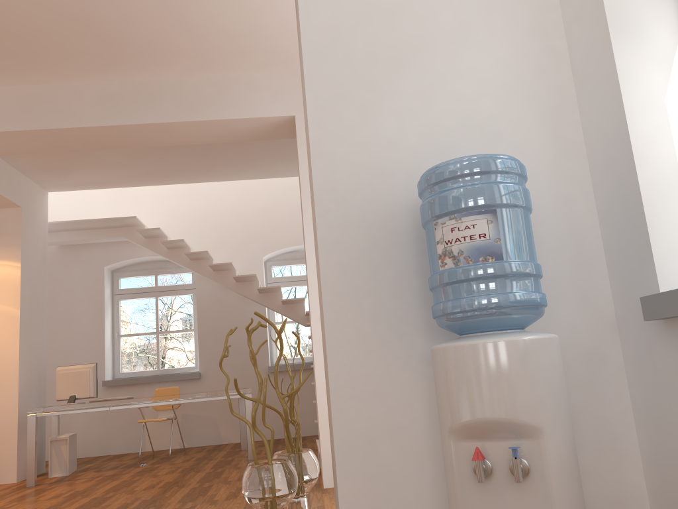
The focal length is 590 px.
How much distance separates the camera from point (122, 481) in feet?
18.3

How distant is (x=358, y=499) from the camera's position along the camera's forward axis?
207 centimetres

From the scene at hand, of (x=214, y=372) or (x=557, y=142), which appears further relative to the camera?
(x=214, y=372)

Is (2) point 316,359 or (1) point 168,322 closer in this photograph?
(2) point 316,359

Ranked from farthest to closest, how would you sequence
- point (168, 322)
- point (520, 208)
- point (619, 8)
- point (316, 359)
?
1. point (168, 322)
2. point (316, 359)
3. point (619, 8)
4. point (520, 208)

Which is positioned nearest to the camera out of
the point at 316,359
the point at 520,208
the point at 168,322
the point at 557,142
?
the point at 520,208

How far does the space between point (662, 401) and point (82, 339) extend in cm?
792

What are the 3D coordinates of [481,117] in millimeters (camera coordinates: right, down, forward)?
(582, -557, 2393)

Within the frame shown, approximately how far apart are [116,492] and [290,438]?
11.2 ft

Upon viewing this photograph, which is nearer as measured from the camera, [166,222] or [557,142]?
[557,142]

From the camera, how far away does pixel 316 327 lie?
4.62 m

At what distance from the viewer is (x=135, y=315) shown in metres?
10.5

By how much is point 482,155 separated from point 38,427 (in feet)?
21.7

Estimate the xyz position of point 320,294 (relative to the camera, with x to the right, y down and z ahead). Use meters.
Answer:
(-0.07, 0.16, 2.32)

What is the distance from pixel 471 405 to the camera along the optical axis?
1759 mm

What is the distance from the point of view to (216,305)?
8526 mm

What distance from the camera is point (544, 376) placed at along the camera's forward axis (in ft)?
5.74

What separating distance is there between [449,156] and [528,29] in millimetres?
678

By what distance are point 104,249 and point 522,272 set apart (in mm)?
7869

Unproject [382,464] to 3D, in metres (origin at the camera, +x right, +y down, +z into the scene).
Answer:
(0.15, 0.75, 2.10)

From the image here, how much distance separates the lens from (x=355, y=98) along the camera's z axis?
2378 mm

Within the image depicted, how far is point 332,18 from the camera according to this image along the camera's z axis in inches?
96.2

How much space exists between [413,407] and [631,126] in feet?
4.17
